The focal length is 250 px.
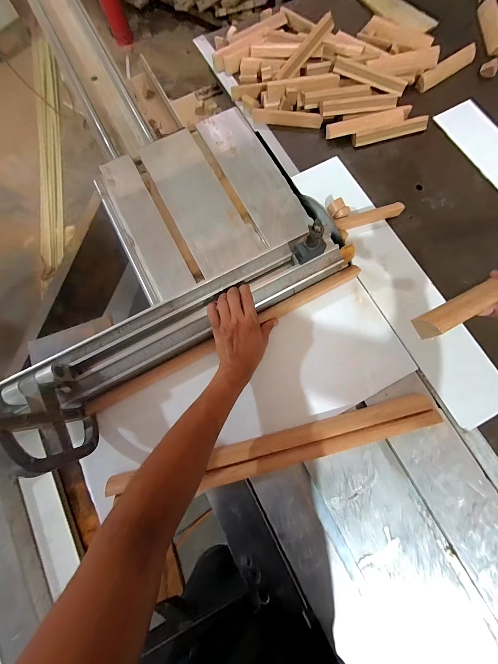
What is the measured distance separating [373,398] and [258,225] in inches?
16.18

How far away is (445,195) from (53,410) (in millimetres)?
830

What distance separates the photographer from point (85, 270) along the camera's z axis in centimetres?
108.5

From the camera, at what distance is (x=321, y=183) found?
555 millimetres

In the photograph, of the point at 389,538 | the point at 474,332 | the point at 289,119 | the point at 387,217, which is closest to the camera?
the point at 389,538

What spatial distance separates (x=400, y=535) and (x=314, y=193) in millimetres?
652

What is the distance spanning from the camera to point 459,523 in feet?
1.35

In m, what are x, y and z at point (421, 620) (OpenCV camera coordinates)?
(0.267, 0.447, 0.394)

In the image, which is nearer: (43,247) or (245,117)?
(245,117)

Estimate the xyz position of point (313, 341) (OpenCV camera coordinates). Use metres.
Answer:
(0.122, 0.018, 0.481)

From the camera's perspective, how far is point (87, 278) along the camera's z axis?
1.10 m

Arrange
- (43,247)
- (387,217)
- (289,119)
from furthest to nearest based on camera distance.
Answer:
(43,247) → (289,119) → (387,217)

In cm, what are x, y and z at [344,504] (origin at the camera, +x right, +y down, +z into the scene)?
(15.8, 28.7, 42.2)

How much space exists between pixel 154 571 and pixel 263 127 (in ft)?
2.56

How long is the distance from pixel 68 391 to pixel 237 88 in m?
0.74

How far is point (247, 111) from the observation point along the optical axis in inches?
23.29

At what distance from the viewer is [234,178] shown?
0.56 m

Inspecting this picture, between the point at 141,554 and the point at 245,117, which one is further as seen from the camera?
the point at 245,117

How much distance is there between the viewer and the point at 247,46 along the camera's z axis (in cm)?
61.0

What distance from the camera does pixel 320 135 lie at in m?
0.58

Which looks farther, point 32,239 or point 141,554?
point 32,239

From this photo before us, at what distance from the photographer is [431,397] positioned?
45.7 centimetres

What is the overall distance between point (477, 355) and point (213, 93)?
947 mm
